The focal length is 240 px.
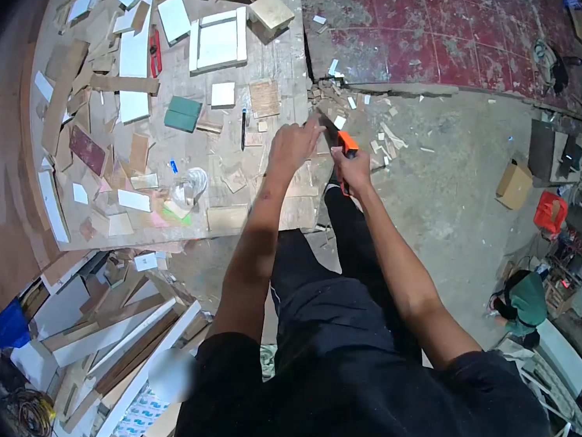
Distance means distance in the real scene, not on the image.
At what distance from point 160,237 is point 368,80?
1.085 m

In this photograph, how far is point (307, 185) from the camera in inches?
23.53

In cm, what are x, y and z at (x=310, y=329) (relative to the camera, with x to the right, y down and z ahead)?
(3.1, 20.3, 40.7)

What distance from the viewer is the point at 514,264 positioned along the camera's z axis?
151.5 centimetres

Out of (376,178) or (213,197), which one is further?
(376,178)

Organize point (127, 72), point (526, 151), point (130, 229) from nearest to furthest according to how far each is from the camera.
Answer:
1. point (127, 72)
2. point (130, 229)
3. point (526, 151)

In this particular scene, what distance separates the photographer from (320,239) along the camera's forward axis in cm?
143.7

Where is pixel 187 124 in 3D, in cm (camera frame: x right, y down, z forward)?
(-25.8, -22.7, 51.9)

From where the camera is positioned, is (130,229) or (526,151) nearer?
(130,229)

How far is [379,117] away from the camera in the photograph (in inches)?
45.50

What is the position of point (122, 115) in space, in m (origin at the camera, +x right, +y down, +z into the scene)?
(-0.469, -0.280, 0.494)

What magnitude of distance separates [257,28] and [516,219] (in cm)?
219.2

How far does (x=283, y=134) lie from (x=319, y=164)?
0.837 meters

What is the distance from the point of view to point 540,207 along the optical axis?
1.246m

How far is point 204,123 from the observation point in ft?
1.729

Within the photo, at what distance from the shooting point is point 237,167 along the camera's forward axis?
0.576 metres

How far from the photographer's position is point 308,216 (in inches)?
25.18

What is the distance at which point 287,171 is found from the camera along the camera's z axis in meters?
0.480

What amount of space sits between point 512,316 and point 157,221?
2.712 m

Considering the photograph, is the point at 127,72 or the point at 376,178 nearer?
the point at 127,72

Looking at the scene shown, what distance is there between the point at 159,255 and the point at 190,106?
1347 millimetres

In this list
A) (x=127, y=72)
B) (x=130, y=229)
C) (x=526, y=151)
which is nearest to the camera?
(x=127, y=72)

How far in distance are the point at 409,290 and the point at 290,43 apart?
0.579 metres
